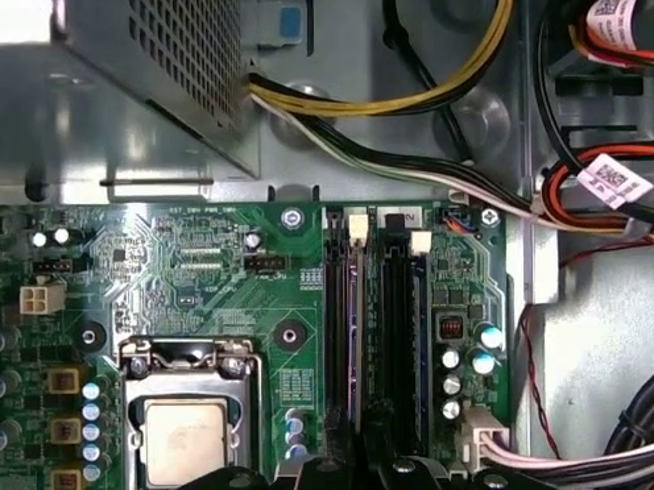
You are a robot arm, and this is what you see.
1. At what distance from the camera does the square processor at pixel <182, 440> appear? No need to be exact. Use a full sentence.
Looking through the camera, the square processor at pixel <182, 440> is about 0.19m away.
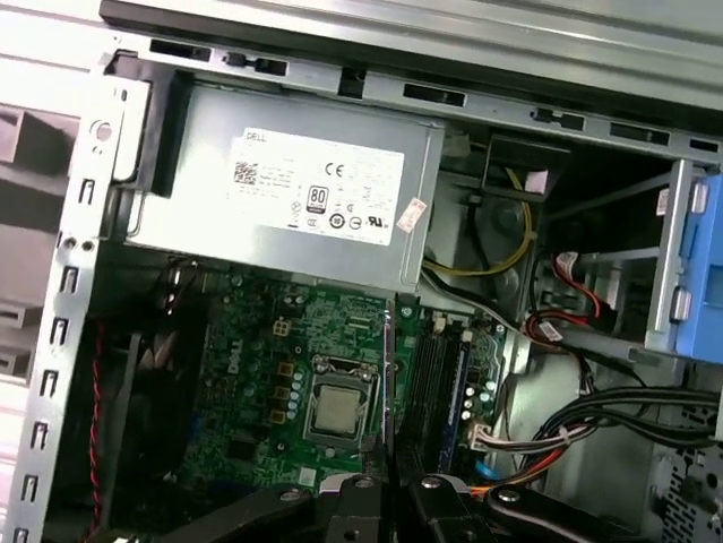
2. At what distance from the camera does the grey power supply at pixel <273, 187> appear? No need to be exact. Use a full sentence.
Looking through the camera, the grey power supply at pixel <273, 187> is about 0.20m away.
